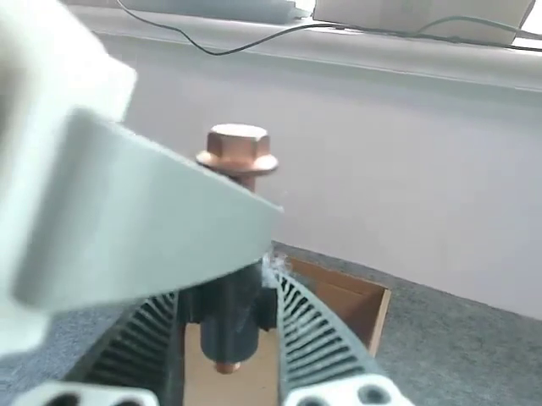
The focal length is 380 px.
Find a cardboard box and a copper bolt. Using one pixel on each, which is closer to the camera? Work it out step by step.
Cardboard box: at (360, 300), depth ≈ 37.3 cm
Copper bolt: at (238, 152), depth ≈ 8.9 cm
Comparison: 8.9 < 37.3
Answer: copper bolt
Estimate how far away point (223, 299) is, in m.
0.102
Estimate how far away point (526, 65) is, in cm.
28.4
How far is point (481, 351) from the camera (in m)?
0.384
